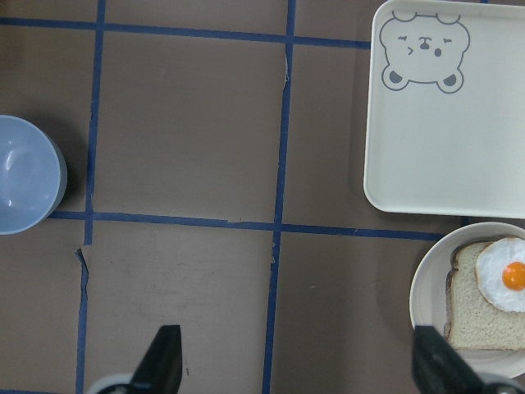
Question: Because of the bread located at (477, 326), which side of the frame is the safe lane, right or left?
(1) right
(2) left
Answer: 2

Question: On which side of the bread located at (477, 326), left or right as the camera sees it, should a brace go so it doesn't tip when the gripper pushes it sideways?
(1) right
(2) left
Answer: 1

